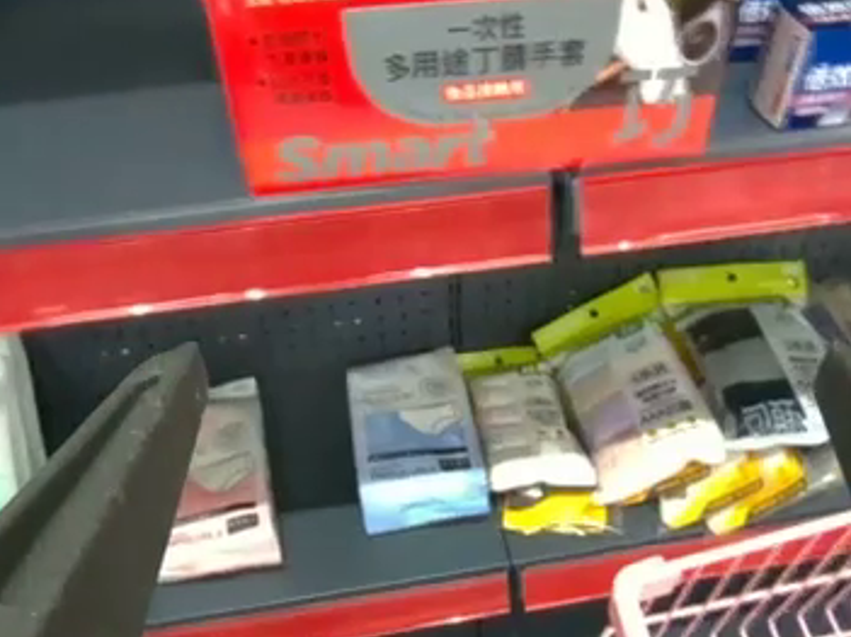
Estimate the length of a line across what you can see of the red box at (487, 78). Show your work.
Physical span ≈ 22.6 cm
Opposite edges: (224, 78), (721, 78)
Span in the image = 721 − 224 = 497 px
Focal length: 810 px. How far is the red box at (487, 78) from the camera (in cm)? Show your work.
Depth = focal length × physical span / span in the image = 810 × 22.6 / 497 = 36.8 cm
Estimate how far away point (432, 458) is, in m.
0.74
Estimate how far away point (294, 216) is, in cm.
38.4
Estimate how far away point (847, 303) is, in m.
0.89
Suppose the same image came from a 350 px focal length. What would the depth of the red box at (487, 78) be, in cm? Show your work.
Depth = focal length × physical span / span in the image = 350 × 22.6 / 497 = 15.9 cm
